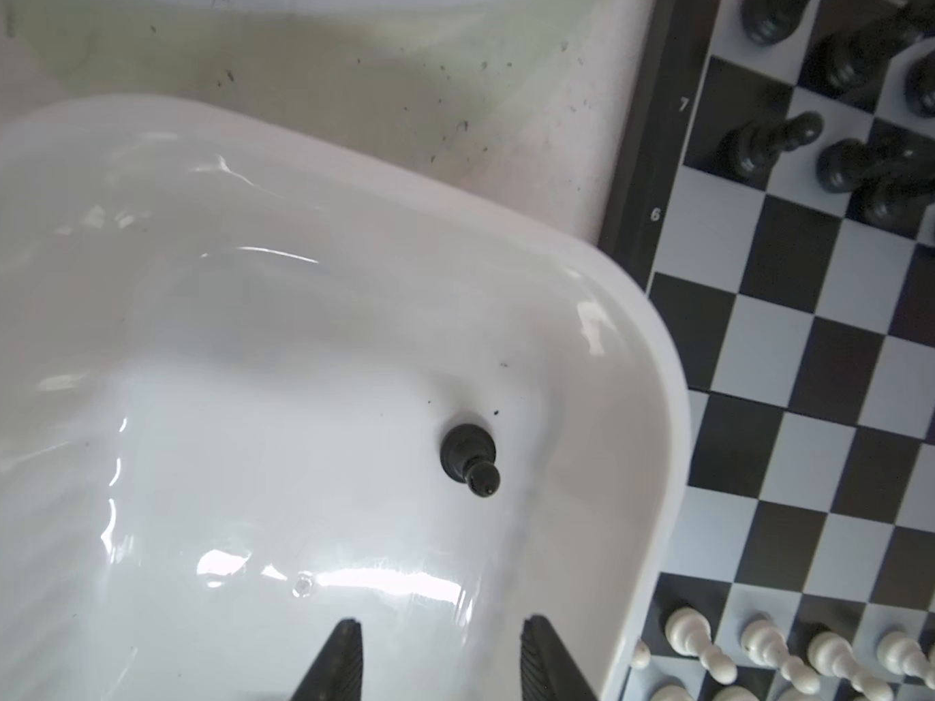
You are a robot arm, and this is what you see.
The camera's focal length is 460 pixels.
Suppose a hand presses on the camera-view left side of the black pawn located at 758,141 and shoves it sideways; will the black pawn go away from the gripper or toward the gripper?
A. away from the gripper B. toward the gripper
A.
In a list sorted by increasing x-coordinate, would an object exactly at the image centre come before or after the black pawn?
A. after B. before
B.
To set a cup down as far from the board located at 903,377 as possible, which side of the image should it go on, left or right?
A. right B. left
B.
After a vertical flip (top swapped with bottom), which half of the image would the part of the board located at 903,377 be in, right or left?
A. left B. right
B.
